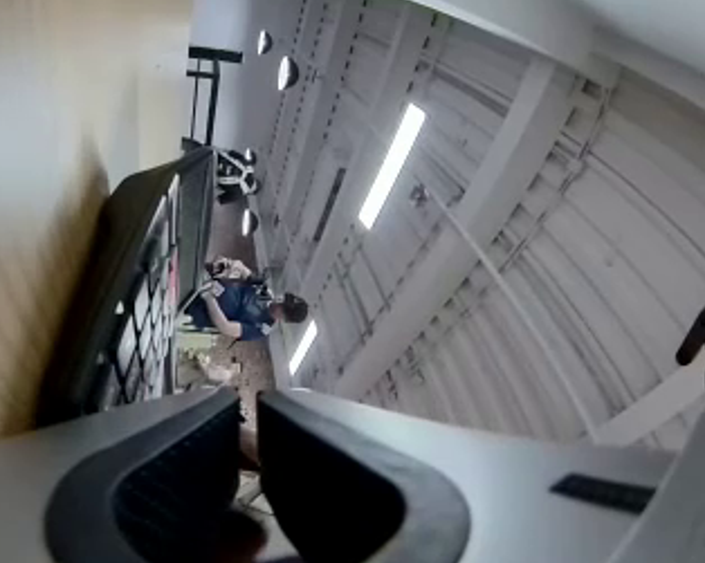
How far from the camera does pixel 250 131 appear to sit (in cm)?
495.6

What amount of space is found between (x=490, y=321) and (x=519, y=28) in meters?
2.06

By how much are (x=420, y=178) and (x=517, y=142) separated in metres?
1.44

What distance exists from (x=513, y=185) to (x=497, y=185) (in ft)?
0.47

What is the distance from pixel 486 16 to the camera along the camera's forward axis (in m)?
1.14

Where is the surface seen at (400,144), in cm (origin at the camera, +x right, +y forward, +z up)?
(42.9, 268.3, 108.6)

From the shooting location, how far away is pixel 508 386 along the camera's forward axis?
2570mm

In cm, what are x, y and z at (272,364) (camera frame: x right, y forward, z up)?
(-106.0, 466.4, -118.5)

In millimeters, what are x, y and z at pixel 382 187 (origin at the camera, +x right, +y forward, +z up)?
(287, 2988, 818)

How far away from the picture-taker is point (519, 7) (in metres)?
1.14

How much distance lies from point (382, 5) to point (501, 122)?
2492mm

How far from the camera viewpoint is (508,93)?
7.811 feet

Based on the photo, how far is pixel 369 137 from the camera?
3.82 meters

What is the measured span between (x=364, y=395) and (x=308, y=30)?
5.39 m

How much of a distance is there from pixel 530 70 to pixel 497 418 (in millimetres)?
2369

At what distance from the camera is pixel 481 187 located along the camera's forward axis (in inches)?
90.83

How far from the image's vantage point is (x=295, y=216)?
17.440ft

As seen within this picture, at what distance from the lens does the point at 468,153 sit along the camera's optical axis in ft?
9.29
